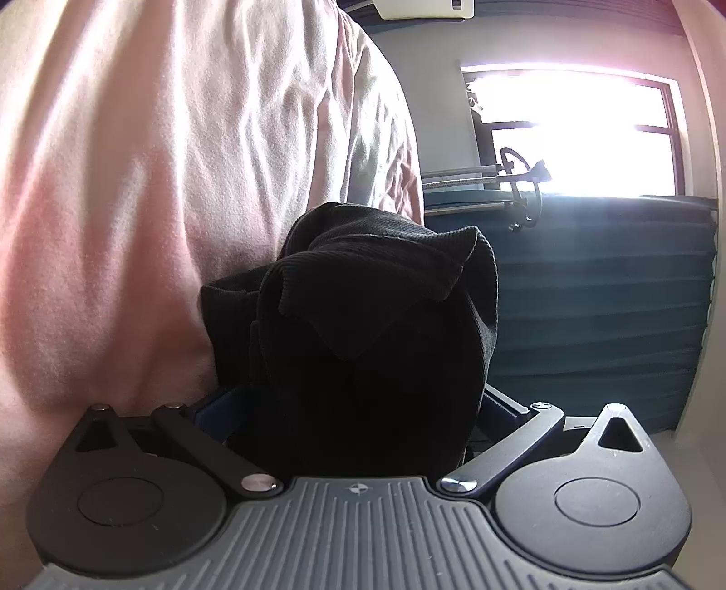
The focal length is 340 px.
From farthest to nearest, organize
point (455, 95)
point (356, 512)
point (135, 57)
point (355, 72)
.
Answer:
1. point (455, 95)
2. point (355, 72)
3. point (135, 57)
4. point (356, 512)

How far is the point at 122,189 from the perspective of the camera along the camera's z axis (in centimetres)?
8.4

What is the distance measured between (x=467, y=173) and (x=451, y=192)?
0.369 ft

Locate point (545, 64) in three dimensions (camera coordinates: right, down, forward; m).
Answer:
(0.985, -1.258, 1.252)

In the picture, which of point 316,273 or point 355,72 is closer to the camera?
point 316,273

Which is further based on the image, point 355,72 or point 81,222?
point 355,72

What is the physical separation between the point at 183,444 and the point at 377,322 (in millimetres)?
65

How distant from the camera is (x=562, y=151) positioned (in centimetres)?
145.1

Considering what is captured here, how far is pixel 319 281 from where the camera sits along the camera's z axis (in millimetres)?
100

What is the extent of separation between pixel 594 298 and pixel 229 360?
1930mm

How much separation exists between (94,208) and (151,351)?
0.176ft

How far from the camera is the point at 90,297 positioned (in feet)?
0.26

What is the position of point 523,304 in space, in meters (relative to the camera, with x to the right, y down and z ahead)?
(0.881, 0.003, 1.666)

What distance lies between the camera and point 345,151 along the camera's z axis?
0.29 m

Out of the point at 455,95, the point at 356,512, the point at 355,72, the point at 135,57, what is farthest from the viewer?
the point at 455,95

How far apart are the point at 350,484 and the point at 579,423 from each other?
6.8 cm

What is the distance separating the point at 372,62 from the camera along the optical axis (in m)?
0.38

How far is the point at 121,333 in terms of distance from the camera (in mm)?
92

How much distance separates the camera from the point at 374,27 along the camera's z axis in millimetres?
1323

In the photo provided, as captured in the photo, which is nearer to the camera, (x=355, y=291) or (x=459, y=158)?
(x=355, y=291)

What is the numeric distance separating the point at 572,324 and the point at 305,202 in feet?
6.09

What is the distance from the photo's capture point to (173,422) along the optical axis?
80 mm

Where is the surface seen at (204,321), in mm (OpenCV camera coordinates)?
(-59, 7, 122)
